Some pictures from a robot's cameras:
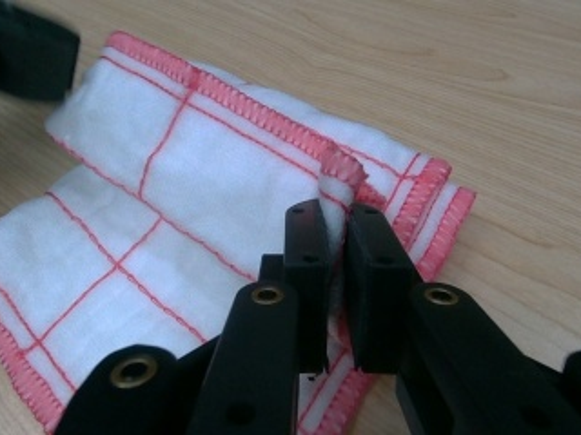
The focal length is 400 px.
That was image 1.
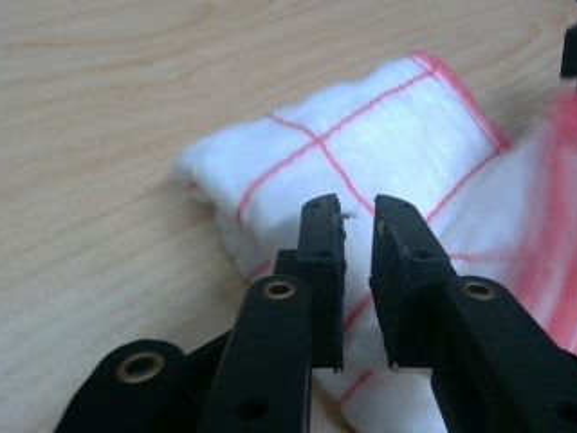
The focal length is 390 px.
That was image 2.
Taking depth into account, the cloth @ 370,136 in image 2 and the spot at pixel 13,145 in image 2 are 12.9 centimetres apart.
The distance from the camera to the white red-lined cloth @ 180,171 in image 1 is 11.1 centimetres.
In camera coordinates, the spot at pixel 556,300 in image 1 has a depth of 13.1 centimetres.
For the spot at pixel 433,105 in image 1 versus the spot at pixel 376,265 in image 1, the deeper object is the spot at pixel 433,105 in image 1.
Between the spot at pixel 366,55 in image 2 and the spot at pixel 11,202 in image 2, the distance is 18.2 centimetres.
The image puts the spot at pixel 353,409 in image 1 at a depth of 9.4 centimetres.
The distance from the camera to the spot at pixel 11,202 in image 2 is 13.6 centimetres.
